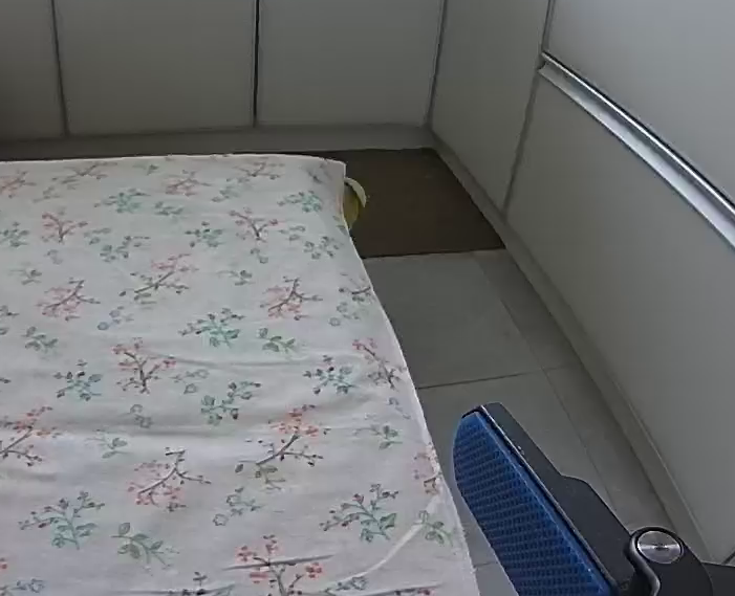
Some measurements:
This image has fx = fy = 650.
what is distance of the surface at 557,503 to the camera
93 millimeters
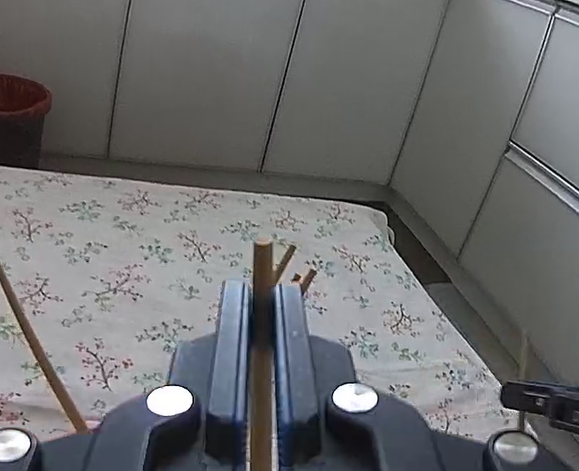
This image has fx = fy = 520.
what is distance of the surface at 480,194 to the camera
1161 millimeters
